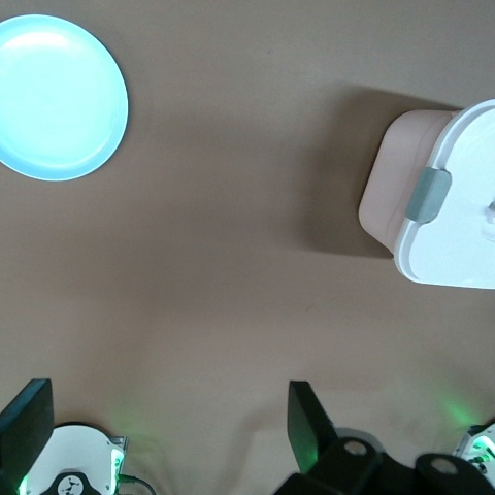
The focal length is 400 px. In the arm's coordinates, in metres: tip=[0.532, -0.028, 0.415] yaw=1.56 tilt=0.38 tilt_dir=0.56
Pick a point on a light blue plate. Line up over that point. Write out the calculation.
Light blue plate: pixel (45, 93)
Going straight down, the gripper lands at: (121, 179)
Error right in the image ≈ -0.079 m
Error up in the image ≈ 0.113 m
Image right, in the arm's axes = (cos(yaw), sin(yaw)) = (cos(1.56), sin(1.56)) = (0.011, 1.000)
Image up, in the arm's axes = (-sin(yaw), cos(yaw)) = (-1.000, 0.011)
Move = error right * image right + error up * image up = -0.079 * (0.011, 1.000) + 0.113 * (-1.000, 0.011) = (-0.114, -0.078) m
Target = tip + move = (0.532, -0.028) + (-0.114, -0.078) = (0.418, -0.106) m
Length of the move = sqrt((-0.114)^2 + (-0.078)^2) = 0.138 m
Lined up to begin with (within 0.02 m)? 0.138 >= 0.02, so no
